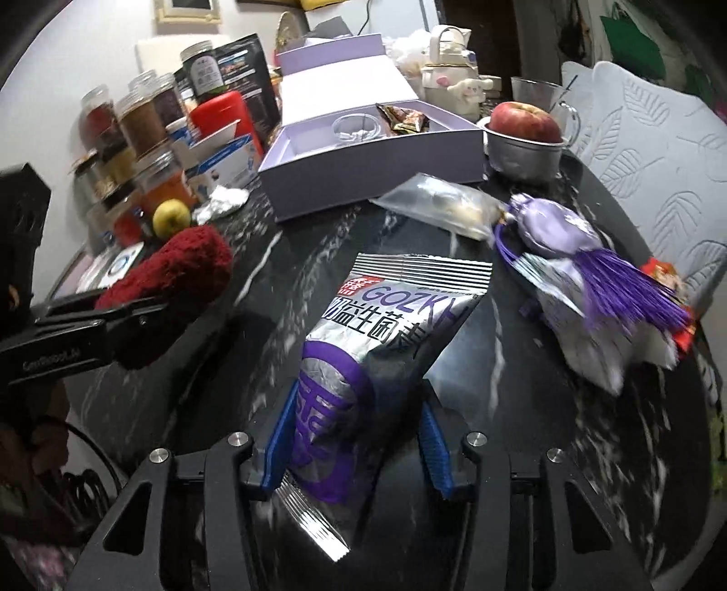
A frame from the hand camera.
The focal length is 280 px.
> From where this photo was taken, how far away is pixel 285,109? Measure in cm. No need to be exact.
Close to 38 centimetres.
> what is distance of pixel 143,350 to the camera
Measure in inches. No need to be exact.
Looks like 5 inches.
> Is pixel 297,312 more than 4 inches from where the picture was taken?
Yes.
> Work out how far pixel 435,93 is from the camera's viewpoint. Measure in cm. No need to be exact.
34 centimetres or so.
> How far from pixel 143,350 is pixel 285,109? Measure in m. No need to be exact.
roughly 0.45 metres
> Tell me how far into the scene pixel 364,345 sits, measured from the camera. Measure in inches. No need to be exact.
I'd estimate 3 inches.
